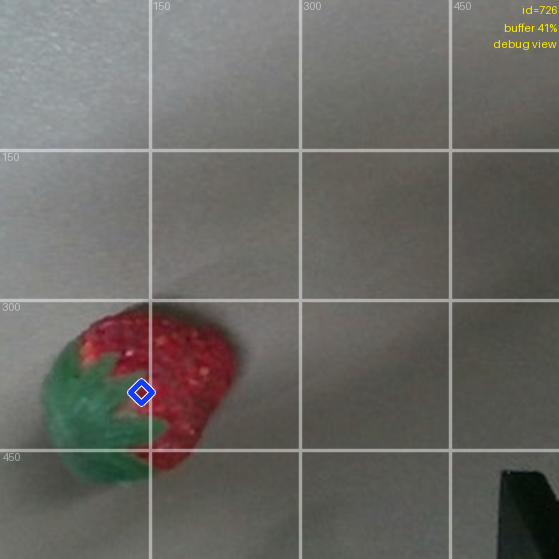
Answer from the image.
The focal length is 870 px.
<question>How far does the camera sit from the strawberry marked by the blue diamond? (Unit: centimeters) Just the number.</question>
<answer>17.0</answer>
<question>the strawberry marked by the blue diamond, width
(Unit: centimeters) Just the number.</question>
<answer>3.2</answer>
